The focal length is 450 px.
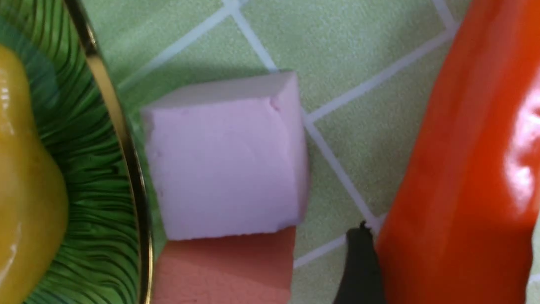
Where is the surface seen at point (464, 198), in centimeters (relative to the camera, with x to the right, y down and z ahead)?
(4.5, 1.1, 10.2)

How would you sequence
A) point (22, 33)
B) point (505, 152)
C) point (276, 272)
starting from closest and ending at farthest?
point (505, 152), point (276, 272), point (22, 33)

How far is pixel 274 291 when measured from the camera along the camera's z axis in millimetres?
120

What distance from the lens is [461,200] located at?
0.102 m

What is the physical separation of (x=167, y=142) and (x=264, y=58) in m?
0.043

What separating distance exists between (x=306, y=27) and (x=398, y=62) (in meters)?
0.029

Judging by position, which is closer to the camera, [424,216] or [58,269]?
[424,216]

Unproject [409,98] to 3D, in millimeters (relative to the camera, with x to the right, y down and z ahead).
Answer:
(42, -16, 133)

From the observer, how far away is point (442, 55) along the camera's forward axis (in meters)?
0.127

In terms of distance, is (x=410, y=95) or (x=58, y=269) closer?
(x=410, y=95)

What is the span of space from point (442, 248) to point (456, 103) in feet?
0.113

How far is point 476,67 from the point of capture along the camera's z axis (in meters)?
0.103

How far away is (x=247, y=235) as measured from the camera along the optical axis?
0.127m

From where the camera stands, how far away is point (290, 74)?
0.431 ft

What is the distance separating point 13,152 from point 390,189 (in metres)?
0.112

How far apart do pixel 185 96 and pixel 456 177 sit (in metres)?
0.072

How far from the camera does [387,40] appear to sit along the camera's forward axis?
0.129 meters

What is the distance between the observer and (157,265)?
12.4 centimetres

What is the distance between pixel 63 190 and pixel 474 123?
0.398 ft

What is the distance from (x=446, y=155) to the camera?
105mm

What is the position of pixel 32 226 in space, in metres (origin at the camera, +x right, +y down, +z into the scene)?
(-0.069, 0.022, 0.135)

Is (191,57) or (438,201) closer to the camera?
(438,201)

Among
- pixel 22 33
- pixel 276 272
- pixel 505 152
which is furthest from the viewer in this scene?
pixel 22 33
